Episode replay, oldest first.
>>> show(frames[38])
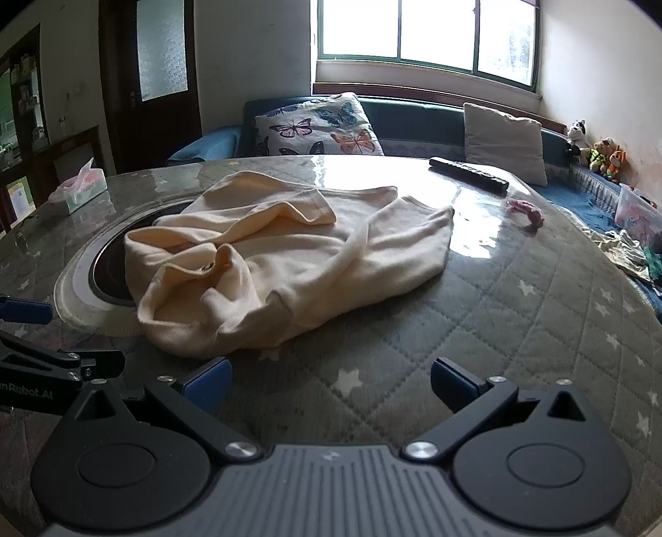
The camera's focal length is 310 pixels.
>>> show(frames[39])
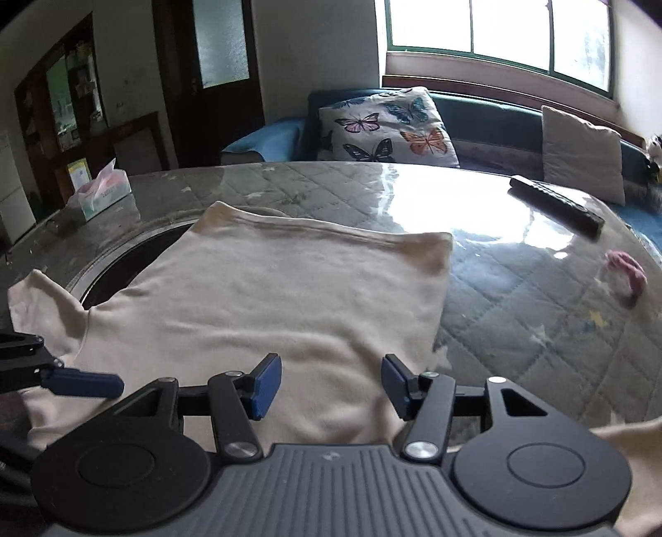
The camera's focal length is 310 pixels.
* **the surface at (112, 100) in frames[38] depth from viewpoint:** 161.6 centimetres
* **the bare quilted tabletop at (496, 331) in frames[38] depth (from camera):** 21.9 centimetres
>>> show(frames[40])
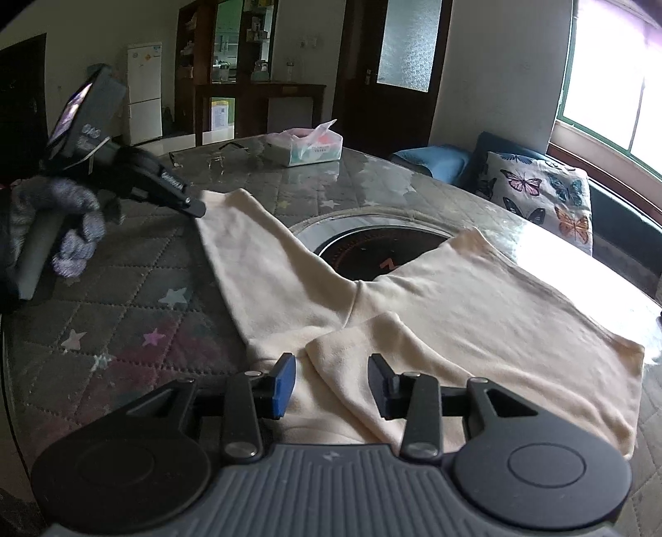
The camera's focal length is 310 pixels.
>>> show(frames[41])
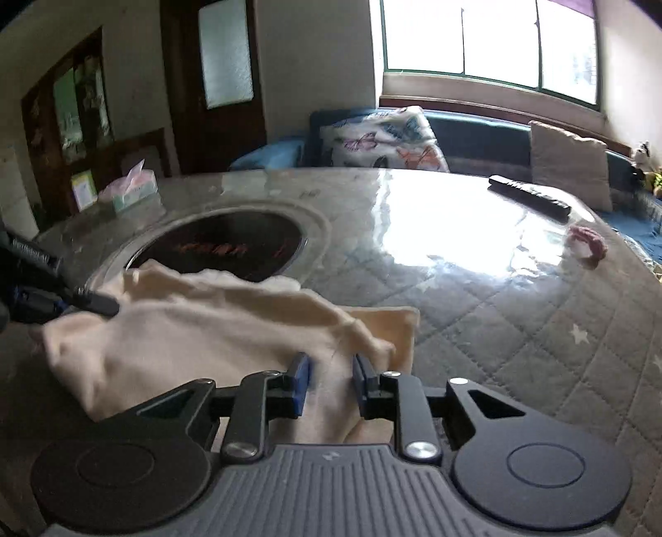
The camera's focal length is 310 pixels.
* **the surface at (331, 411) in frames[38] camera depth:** 17.1 centimetres
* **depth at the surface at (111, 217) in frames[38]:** 39.8 centimetres
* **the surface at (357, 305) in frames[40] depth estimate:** 23.2 centimetres
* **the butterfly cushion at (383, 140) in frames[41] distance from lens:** 144.0 centimetres
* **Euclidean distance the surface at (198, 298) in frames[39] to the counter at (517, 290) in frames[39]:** 27.2 centimetres
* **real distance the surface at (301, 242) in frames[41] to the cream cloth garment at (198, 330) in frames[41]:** 17.6 centimetres
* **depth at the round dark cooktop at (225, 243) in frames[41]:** 35.8 centimetres
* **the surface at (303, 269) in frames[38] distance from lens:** 27.0 centimetres
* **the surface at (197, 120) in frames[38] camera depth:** 178.6 centimetres
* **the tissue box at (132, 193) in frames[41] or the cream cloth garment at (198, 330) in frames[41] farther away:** The tissue box
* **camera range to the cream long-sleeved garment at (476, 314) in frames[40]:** 25.1 centimetres
